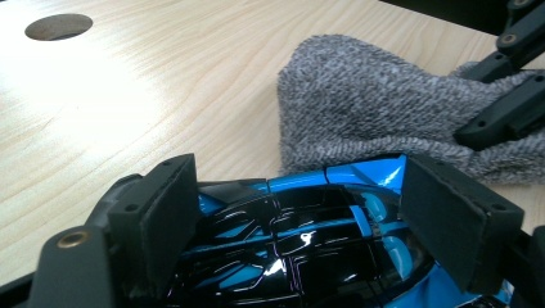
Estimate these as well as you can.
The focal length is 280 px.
- Under 20 cm from the camera, point 99,191?
A. No
B. Yes
- B
- Please tell me the depth of point 455,150 as seen from the camera.
A. 18.8 cm
B. 27.4 cm
C. 13.0 cm
- C
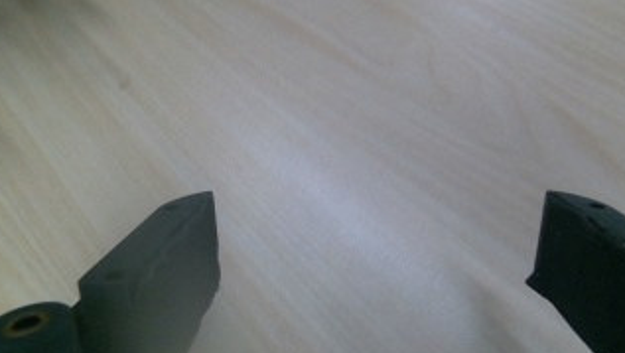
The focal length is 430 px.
- Under 33 cm from the camera, point 519,2?
A. Yes
B. No
- A
- Please tell me the depth of point 127,103 as seen from the camera.
A. 18.6 cm
B. 34.4 cm
- A
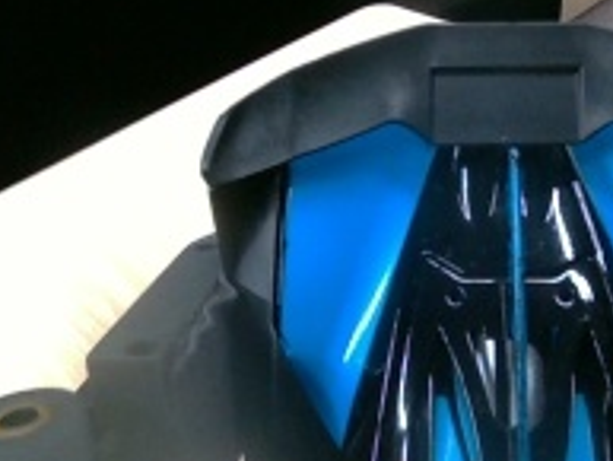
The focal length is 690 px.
- Under 50 cm from the camera, point 65,7?
A. No
B. Yes
- A
- Please tell me the depth of point 163,360 as seen from the camera.
A. 6.0 cm
B. 37.5 cm
C. 11.1 cm
D. 20.4 cm
- A
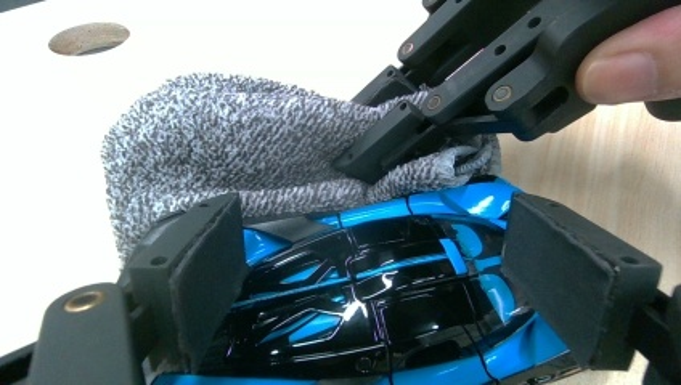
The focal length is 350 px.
- Under 20 cm from the camera, point 238,289?
A. No
B. Yes
- B
- Please tell me the depth of point 365,32 as seen from the camera.
A. 6.5 cm
B. 25.8 cm
C. 13.0 cm
- B
